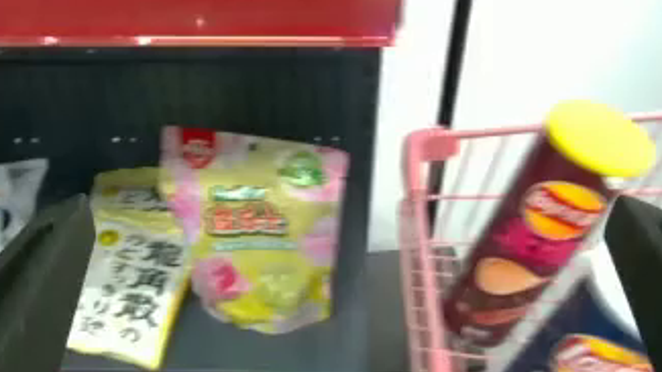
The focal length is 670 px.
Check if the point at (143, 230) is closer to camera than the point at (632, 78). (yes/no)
Yes

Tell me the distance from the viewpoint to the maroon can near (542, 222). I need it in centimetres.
I'd estimate 46.0 cm.

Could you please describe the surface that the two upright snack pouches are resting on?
They are on a dark shelf with a dark back panel behind them.

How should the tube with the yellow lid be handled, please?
Please grip it gently around its body, as squeezing too hard could dent the tube or break what's inside.

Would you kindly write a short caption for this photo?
Colorful packaged snacks on a dark shelf beside a pink wire basket.

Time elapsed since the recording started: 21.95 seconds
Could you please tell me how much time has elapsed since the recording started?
The time elapsed since the recording started is 21.95 seconds.

